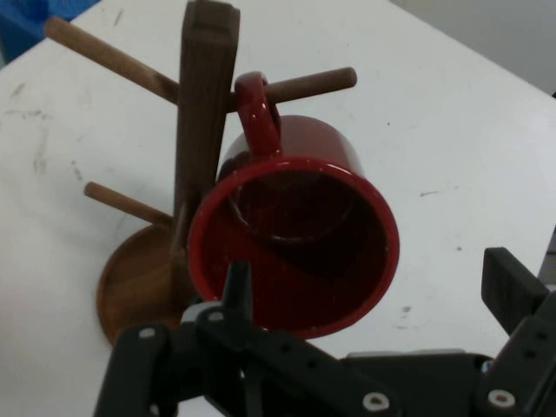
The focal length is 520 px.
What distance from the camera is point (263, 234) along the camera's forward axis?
32.6 cm

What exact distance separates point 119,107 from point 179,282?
26.8 cm

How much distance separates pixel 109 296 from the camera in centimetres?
44.3

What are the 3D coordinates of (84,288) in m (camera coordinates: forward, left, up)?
(0.462, 0.169, -0.071)

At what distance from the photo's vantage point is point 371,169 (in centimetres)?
60.9

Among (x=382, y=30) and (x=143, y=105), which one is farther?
(x=382, y=30)

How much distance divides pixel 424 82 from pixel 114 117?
0.396 metres

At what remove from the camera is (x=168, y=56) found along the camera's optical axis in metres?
0.628

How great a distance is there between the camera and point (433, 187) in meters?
0.614

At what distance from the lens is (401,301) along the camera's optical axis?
533 millimetres

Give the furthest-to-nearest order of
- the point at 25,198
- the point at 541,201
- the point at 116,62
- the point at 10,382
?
the point at 541,201
the point at 25,198
the point at 10,382
the point at 116,62

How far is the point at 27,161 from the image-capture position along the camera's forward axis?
523 millimetres

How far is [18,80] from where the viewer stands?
569 millimetres

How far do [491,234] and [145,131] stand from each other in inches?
15.80

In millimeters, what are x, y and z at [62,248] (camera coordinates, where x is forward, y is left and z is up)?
(480, 196, -37)

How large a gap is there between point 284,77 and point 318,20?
0.121 metres

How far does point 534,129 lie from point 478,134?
8.7 cm

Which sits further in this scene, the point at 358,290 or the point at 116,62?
the point at 358,290

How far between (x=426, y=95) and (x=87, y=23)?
0.428 m

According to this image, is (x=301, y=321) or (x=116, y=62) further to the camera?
(x=301, y=321)

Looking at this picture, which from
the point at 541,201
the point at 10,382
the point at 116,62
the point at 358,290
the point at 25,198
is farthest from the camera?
the point at 541,201

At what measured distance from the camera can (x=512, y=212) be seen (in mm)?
620

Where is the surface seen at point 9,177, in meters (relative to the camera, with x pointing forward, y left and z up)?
(0.509, 0.258, 0.029)
